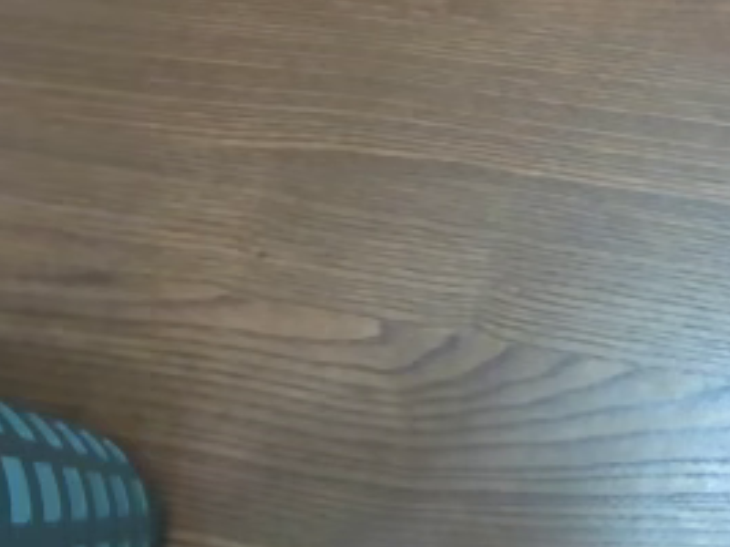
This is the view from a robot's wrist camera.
<question>How far back from the lens is the spot at pixel x=425, y=176 (m)?</question>
<answer>Around 0.478 meters.</answer>
<question>Please report the distance between the lens and the spot at pixel x=698, y=247. Give it in m.</question>
<answer>The spot at pixel x=698, y=247 sits about 0.439 meters away.</answer>
<question>I'd like the distance from the camera to the spot at pixel x=162, y=318. Give it in m.</question>
<answer>It's roughly 0.489 meters from the lens.</answer>
